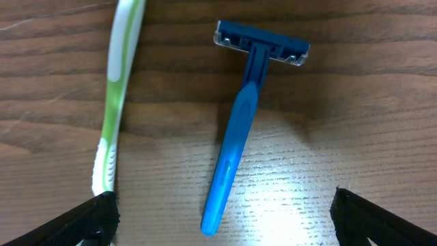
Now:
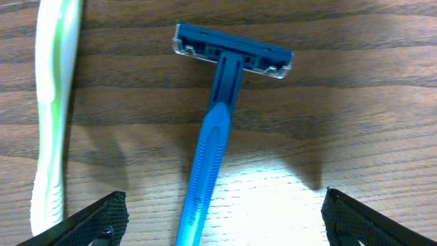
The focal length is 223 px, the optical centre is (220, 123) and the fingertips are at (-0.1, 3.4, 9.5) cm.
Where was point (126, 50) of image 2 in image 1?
[175, 42]
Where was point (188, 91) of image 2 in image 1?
[222, 76]
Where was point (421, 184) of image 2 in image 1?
[421, 161]
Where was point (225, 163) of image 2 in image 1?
[250, 137]
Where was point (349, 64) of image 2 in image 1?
[357, 55]
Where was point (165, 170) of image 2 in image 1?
[199, 142]
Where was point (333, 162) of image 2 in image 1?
[342, 140]
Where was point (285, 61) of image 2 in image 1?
[304, 50]
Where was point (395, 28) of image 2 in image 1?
[396, 25]
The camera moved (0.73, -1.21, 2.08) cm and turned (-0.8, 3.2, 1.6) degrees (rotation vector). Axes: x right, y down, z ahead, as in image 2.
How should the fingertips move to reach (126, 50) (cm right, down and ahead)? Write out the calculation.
Same point in image 1: (175, 42)
Lens distortion: small
With the camera's turn undone = (175, 42) rotated by (0.8, -3.2, -1.6) degrees = (159, 39)
Parallax in x = 159 - 126 = 33 px
Pixels from centre = 159 - 220 = -61 px
Depth = (focal length * move right - pixels from centre * move ahead) / parallax = (223 * 0.73 - (-61) * 2.08) / 33 = (162.79 - (-126.88)) / 33 = 289.67 / 33 = 8.8 cm
Right of the camera = (x - centre x) * depth / focal length = (126 - 220) * 8.8 / 223 = -3.7 cm
Down from the camera = (y - centre y) * depth / focal length = (50 - 123) * 8.8 / 223 = -2.9 cm
Offset = (right, down, depth) - fingertips = (-3.7, -2.9, 8.8) - (-0.1, 3.4, 9.5) = (-3.6, -6.3, -0.7) cm
Between the fingers? no
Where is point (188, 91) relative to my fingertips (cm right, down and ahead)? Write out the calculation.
Same point in image 1: (222, 76)
Lens distortion: small
With the camera's turn undone = (222, 76) rotated by (0.8, -3.2, -1.6) degrees = (208, 73)
Parallax in x = 208 - 188 = 20 px
Pixels from centre = 208 - 220 = -12 px
Depth = (focal length * move right - pixels from centre * move ahead) / parallax = (223 * 0.73 - (-12) * 2.08) / 20 = (162.79 - (-24.96)) / 20 = 187.75 / 20 = 9.4 cm
Right of the camera = (x - centre x) * depth / focal length = (188 - 220) * 9.4 / 223 = -1.3 cm
Down from the camera = (y - centre y) * depth / focal length = (91 - 123) * 9.4 / 223 = -1.3 cm
Offset = (right, down, depth) - fingertips = (-1.3, -1.3, 9.4) - (-0.1, 3.4, 9.5) = (-1.2, -4.7, -0.1) cm
Between the fingers? no
